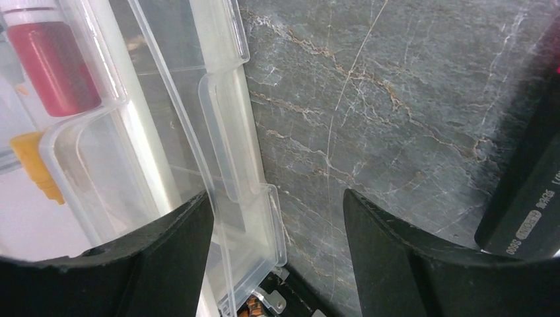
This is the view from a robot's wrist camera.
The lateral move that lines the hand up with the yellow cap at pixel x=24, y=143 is 0.188 metres left.
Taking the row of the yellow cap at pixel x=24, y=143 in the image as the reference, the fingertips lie below it.
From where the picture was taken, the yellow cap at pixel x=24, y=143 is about 0.207 metres away.
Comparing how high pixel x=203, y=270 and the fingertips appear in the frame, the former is lower.
